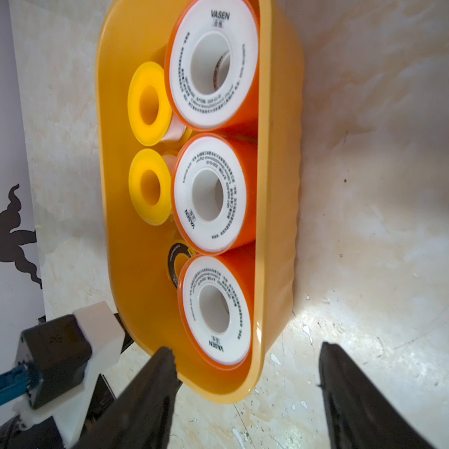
Input: How far away along the pointing direction is the white-faced orange spool located at [215, 170] from the gripper fingertips, in mm?
Output: The along-axis distance from the fingertips to the white-faced orange spool located at [215, 170] works out to 90 mm.
Input: Find the left/right offset of the white-faced orange spool located at [215, 170] relative to the tips of the gripper. [mm]
Output: I need to move sideways to line up with the white-faced orange spool located at [215, 170], and the move is 22 mm to the left.
Input: The white-faced orange spool located at [215, 170]: how far above or below the gripper axis, as the wrist camera sees it, in mm?
Output: Measured in the wrist cam image, the white-faced orange spool located at [215, 170]'s vertical distance from the end effector's aim line is 42 mm up.
